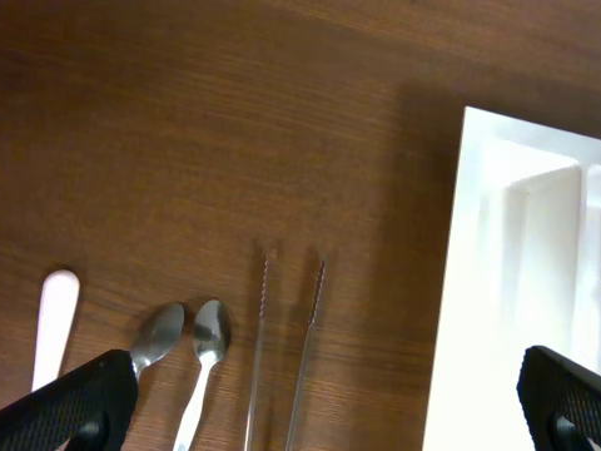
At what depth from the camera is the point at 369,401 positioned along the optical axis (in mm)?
281

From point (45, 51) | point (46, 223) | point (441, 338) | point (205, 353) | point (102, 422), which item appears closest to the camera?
point (102, 422)

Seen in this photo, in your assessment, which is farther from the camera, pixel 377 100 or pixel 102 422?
pixel 377 100

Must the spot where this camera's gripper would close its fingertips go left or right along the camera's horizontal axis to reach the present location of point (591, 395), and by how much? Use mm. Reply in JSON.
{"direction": "right", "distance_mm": 45}

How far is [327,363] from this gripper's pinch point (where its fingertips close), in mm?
201

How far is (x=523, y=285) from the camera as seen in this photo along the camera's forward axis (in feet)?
0.982

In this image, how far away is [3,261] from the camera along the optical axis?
11.42 inches

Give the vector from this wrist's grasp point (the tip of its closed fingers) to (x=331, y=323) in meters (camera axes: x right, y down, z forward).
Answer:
(0.016, 0.036, 0.196)

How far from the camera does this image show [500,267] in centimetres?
30.3

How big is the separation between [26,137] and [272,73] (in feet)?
0.611

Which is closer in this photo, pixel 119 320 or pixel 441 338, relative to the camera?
pixel 441 338

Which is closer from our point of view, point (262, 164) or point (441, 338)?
point (441, 338)

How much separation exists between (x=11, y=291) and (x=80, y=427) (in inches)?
10.13

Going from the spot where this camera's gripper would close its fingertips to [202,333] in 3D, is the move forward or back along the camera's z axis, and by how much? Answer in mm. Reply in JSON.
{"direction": "forward", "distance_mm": 185}

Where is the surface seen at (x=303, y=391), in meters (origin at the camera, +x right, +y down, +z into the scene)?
(0.003, 0.115, 0.281)

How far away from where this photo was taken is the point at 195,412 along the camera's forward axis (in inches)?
10.77

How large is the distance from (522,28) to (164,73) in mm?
313

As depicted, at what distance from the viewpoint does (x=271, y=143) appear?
0.316 metres

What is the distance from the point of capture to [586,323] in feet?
0.975

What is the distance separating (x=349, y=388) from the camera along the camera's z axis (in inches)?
11.10

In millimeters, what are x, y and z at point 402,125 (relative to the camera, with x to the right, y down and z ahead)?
(83, -81, 325)

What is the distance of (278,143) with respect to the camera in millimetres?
317

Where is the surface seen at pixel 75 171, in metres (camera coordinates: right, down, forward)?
(-0.162, -0.039, 0.305)

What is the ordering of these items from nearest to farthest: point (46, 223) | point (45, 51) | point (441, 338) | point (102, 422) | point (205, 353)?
point (102, 422)
point (441, 338)
point (205, 353)
point (46, 223)
point (45, 51)

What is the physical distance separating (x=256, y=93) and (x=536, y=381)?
0.950ft
